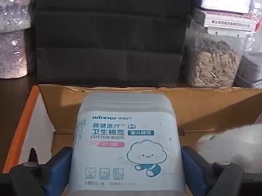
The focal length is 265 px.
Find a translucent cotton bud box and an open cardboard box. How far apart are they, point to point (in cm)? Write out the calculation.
Translucent cotton bud box: at (125, 144), depth ≈ 13.4 cm
Open cardboard box: at (212, 109), depth ≈ 34.2 cm
Offset in the image plane ≈ 11.5 cm
Depth offset = 34.2 - 13.4 = 20.8 cm
Distance = √(offset in the image plane² + depth offset²) = √(11.5² + 20.8²) = 23.8 cm
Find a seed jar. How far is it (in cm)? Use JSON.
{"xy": [214, 62], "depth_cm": 45.8}
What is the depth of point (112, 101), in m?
0.160
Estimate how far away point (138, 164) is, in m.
0.126
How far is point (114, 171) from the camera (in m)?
0.123
